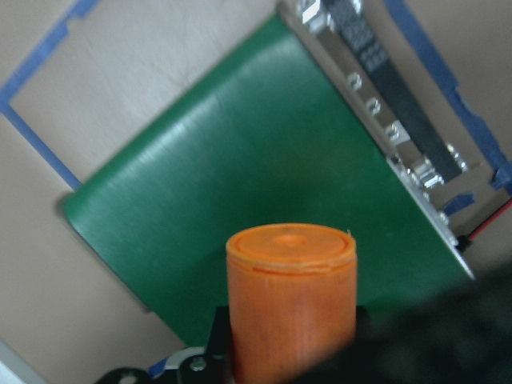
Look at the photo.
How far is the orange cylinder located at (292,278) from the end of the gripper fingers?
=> My estimate: 54 mm.
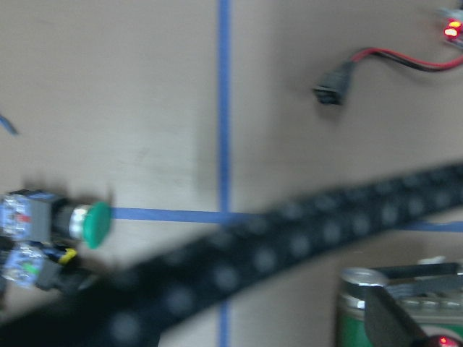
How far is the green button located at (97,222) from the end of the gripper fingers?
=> My estimate: 159 mm.
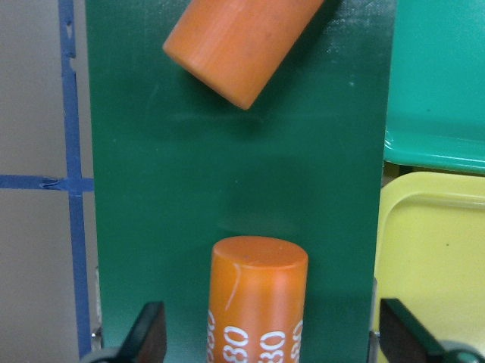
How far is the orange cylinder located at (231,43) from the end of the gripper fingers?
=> My estimate: 114 mm.
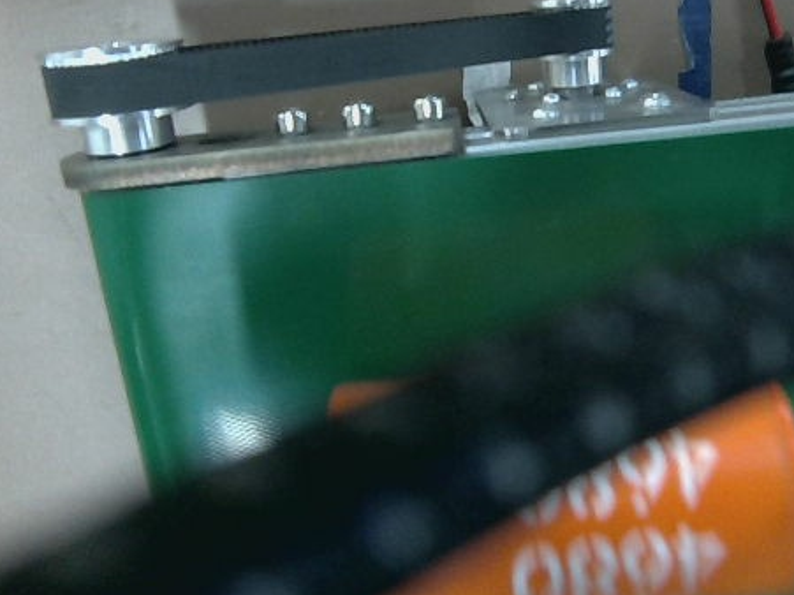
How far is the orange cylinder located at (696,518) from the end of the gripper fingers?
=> My estimate: 30 mm.
